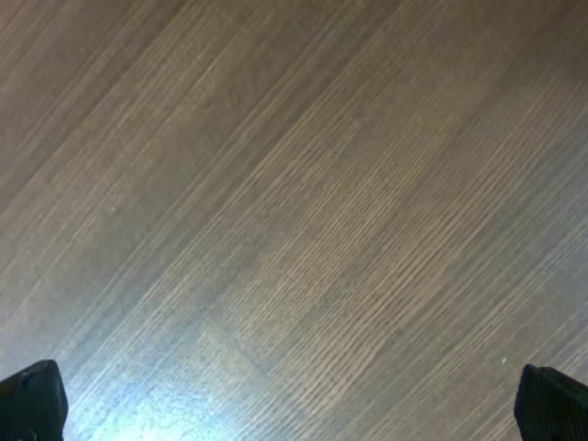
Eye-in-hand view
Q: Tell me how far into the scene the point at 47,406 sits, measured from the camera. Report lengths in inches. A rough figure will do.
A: 3
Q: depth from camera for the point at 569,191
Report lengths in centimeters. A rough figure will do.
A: 28
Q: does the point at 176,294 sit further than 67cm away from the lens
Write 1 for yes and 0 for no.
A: 0
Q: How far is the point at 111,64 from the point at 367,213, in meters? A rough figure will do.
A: 0.21
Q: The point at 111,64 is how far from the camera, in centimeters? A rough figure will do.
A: 34
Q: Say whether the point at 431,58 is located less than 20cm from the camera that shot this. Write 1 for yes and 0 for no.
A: 0
